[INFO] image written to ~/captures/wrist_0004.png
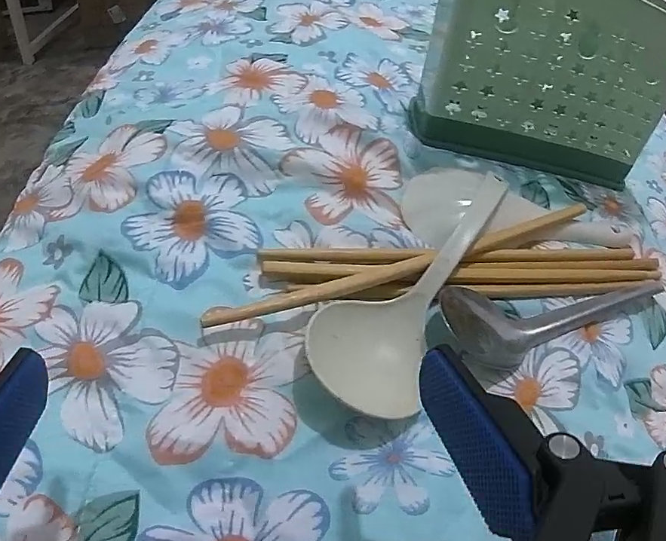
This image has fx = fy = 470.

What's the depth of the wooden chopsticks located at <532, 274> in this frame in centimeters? 23.2
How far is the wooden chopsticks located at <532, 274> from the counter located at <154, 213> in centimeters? 19.8
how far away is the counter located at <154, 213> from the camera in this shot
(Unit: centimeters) 21.6
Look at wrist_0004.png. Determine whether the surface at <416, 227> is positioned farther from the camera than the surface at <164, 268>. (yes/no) Yes
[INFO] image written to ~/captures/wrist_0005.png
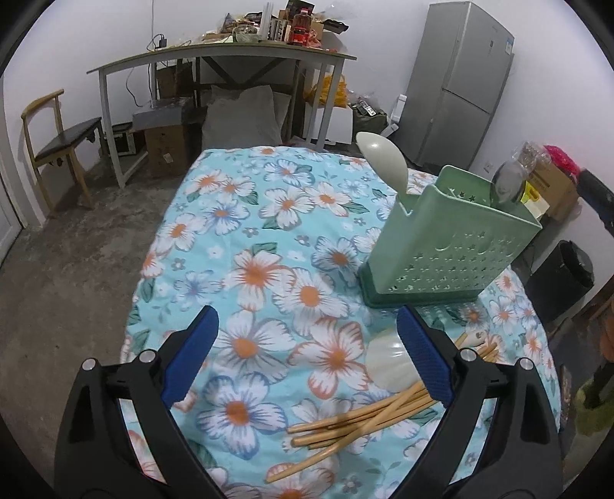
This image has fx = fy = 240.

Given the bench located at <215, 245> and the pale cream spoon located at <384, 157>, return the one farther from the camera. bench
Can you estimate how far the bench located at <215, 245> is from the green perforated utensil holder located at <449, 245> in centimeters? 22.8
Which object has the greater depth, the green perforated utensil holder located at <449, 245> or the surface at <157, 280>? surface at <157, 280>
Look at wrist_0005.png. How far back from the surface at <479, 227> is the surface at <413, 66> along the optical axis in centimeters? 143.5
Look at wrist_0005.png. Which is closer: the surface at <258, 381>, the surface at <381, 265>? surface at <258, 381>
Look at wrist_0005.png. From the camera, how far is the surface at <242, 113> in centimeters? 120.4
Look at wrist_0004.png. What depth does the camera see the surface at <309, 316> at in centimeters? 20.4
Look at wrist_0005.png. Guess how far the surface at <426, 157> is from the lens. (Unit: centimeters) 172.7
